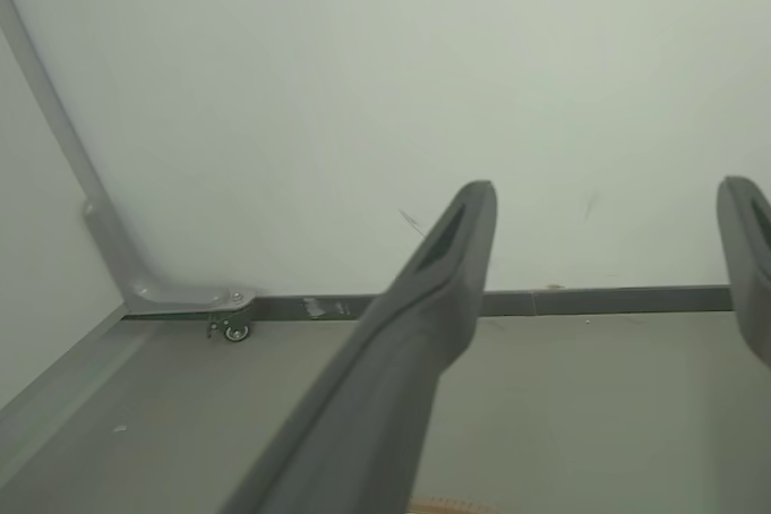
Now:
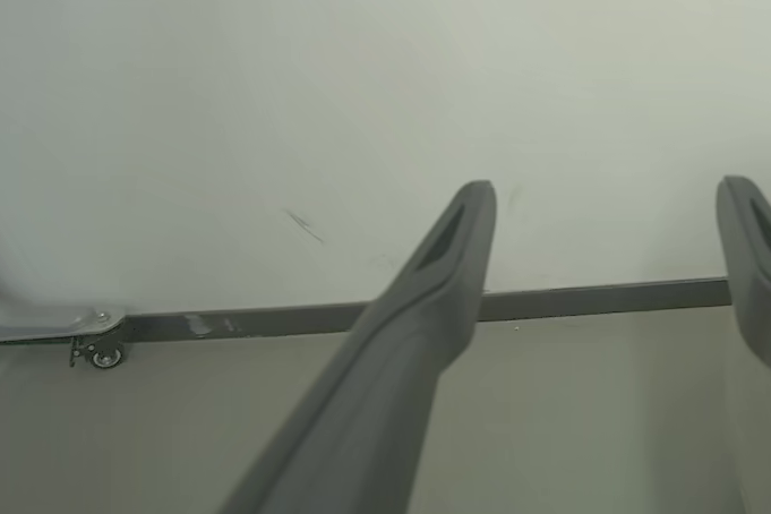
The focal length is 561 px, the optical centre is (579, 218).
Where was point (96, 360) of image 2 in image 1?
[228, 334]
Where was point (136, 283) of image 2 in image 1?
[265, 269]
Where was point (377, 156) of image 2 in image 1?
[479, 166]
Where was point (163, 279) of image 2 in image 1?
[288, 266]
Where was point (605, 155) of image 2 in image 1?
[674, 170]
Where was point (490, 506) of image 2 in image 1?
[568, 467]
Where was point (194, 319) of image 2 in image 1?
[311, 302]
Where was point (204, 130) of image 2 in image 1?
[338, 141]
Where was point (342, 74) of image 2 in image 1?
[456, 96]
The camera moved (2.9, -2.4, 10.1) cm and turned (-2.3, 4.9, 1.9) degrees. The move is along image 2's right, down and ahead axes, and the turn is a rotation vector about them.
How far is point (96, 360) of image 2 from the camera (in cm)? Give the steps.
Same point in image 1: (228, 334)
Lens distortion: too large to triangulate
Estimated depth ~ 75.4 cm
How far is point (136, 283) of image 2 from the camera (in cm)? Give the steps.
Same point in image 1: (265, 269)
Lens distortion: too large to triangulate
Estimated depth ~ 76.3 cm
